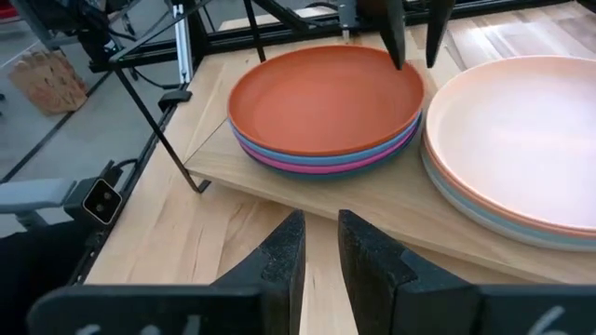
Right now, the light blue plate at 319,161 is 5.7 inches from the gripper tips.
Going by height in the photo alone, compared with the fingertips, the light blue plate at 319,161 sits higher.
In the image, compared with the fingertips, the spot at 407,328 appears lower.
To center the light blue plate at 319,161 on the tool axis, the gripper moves 0.3 inches right and 1.0 inches down.
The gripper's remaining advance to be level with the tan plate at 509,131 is 7.1 inches.
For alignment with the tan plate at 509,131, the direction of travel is right.
